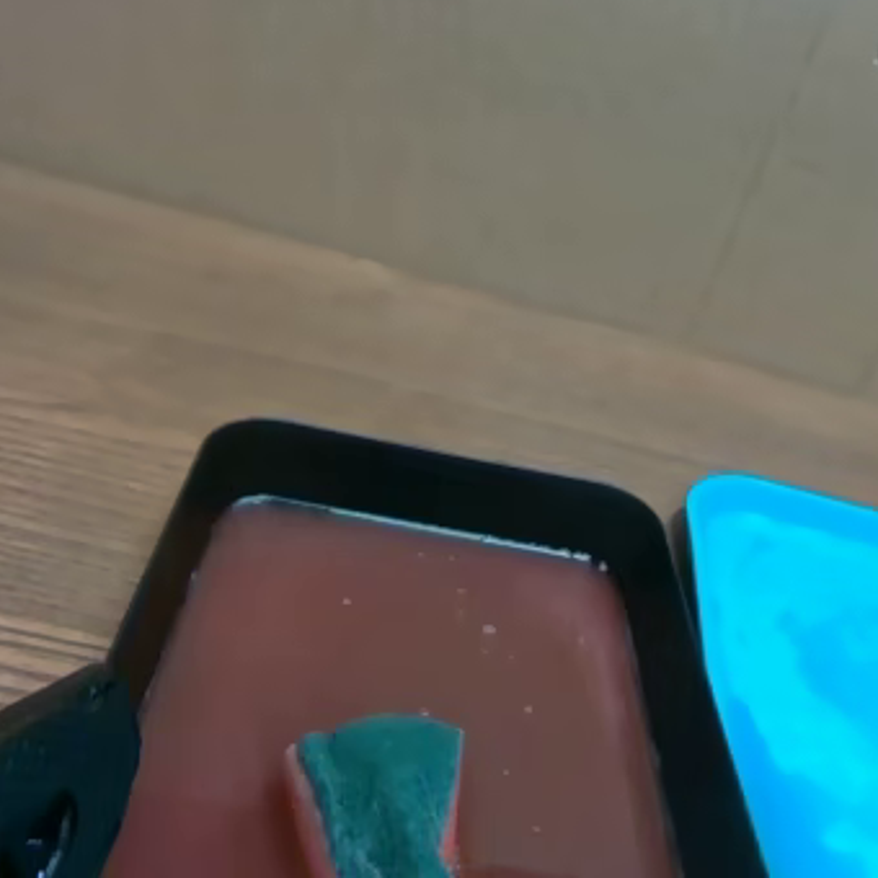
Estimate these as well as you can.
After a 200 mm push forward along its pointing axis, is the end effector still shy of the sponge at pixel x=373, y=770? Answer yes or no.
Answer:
no
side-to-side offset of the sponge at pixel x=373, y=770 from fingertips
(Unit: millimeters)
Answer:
49 mm to the left
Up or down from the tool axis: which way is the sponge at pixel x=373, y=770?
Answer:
down
